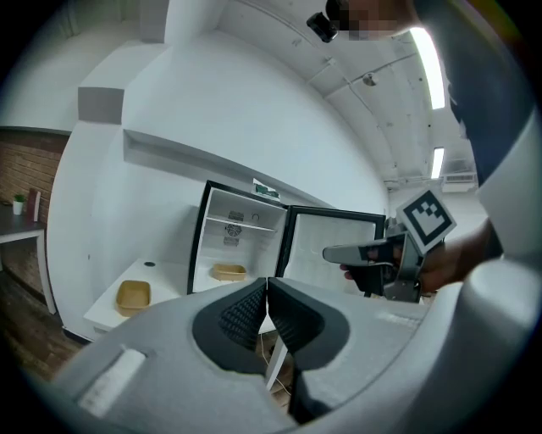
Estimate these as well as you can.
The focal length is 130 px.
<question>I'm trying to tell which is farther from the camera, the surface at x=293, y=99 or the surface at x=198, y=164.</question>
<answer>The surface at x=293, y=99.</answer>
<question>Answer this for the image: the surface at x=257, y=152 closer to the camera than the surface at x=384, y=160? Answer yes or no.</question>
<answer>Yes.</answer>
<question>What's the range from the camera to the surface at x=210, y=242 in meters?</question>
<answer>Approx. 0.651 metres.</answer>
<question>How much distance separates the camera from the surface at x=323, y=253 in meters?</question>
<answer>Approx. 0.210 metres.</answer>
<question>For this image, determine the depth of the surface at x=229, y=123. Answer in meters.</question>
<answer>Approx. 0.732 metres.</answer>
